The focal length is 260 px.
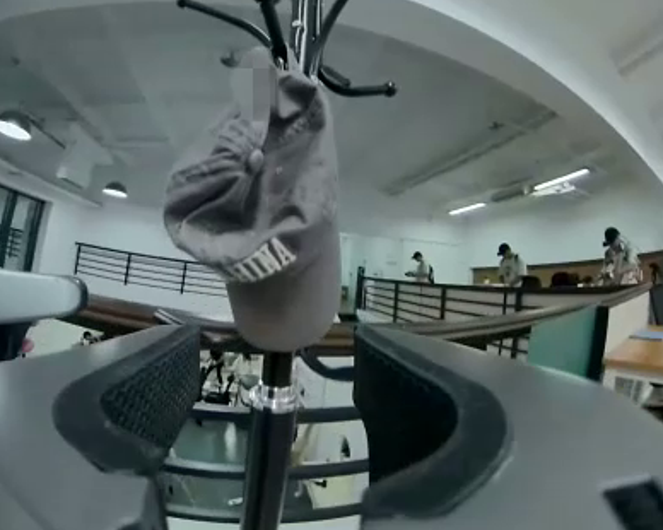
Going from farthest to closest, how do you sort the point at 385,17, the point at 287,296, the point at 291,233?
1. the point at 385,17
2. the point at 287,296
3. the point at 291,233

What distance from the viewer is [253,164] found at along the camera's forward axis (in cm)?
15.5

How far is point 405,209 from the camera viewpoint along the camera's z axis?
5952 millimetres

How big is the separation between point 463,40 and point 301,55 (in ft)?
3.836

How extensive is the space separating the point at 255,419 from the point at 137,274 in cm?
600.4

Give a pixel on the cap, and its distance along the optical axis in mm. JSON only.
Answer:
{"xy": [257, 199], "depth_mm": 173}

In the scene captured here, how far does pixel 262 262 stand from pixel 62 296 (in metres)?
0.135

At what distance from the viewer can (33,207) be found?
121.14 inches

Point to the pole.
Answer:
(264, 493)

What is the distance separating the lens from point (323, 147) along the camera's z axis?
0.184 meters

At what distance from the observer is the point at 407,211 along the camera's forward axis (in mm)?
5967

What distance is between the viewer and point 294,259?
18.1 centimetres

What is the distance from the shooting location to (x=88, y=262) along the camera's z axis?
13.797 feet

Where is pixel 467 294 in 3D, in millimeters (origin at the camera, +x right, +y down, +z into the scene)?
(1949, 476, 3738)

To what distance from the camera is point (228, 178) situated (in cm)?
15.0

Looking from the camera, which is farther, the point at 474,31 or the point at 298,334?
the point at 474,31

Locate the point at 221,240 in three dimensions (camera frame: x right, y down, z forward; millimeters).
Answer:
(-72, -15, 160)

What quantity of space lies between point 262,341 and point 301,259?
99 millimetres

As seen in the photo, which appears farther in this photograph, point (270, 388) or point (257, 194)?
point (270, 388)
